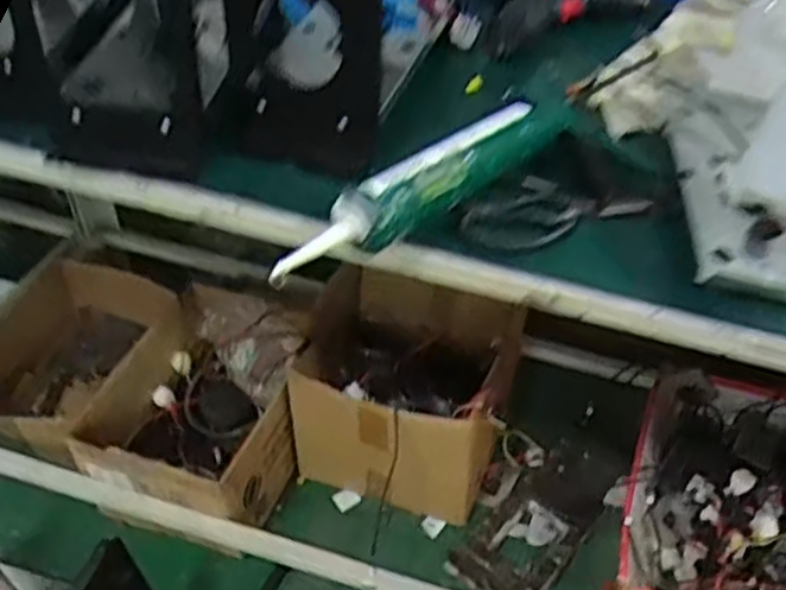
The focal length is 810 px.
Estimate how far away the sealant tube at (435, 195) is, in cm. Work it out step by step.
Endpoints: (267, 278), (573, 116)
Actual size ≈ 28.0 cm
Size in the image = √((573 - 267)² + (278 - 116)²) = 346 px
Depth = focal length · actual size / size in the image = 810 · 28.0 / 346 = 65.5 cm
